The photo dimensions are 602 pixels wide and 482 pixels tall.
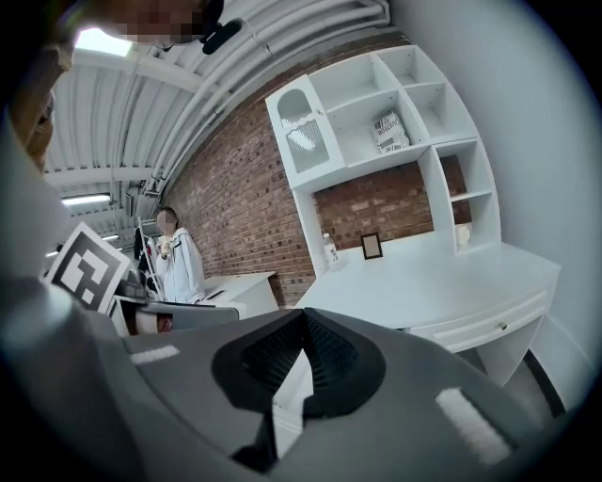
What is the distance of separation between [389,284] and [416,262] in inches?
9.05

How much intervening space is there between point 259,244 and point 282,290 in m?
0.491

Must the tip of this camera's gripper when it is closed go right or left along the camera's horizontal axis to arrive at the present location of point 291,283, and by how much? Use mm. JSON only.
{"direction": "left", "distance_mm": 96}

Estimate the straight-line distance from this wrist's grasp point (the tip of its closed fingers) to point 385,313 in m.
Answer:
0.379

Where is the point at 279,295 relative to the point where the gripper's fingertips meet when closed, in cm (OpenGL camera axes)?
(-21.5, -50.4, -121.1)

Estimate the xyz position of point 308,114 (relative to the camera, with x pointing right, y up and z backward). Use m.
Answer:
(0.028, 0.635, -0.593)

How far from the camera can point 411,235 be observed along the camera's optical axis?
2.517ft

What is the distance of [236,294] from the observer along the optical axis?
34.85 inches

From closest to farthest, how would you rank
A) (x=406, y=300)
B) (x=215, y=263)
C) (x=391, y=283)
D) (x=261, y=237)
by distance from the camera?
1. (x=406, y=300)
2. (x=391, y=283)
3. (x=261, y=237)
4. (x=215, y=263)

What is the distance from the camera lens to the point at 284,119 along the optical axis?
64.8cm

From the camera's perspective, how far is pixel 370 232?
34.65 inches

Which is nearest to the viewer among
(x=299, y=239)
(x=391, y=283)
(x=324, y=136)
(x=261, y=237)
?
(x=391, y=283)

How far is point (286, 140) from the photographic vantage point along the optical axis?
2.200 feet

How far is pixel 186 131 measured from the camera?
1.133 meters

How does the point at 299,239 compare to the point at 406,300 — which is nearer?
the point at 406,300

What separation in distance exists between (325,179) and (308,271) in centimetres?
73.1

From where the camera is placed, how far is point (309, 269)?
3.711 ft

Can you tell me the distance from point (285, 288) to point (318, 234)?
0.673 meters

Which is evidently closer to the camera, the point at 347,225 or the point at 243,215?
the point at 347,225

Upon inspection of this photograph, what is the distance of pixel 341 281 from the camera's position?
65.1 cm

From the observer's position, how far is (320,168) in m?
0.630

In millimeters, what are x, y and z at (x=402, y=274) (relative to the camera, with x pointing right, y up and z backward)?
(417, -152, -514)

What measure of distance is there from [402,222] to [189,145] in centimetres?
240.1

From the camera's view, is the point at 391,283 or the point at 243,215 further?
the point at 243,215

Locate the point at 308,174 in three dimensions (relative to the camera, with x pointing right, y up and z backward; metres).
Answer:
(0.031, 0.311, -0.660)

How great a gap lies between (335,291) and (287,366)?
20.92 inches

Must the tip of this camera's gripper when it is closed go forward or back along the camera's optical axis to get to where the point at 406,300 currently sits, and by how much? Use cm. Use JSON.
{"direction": "forward", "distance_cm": 25.1}
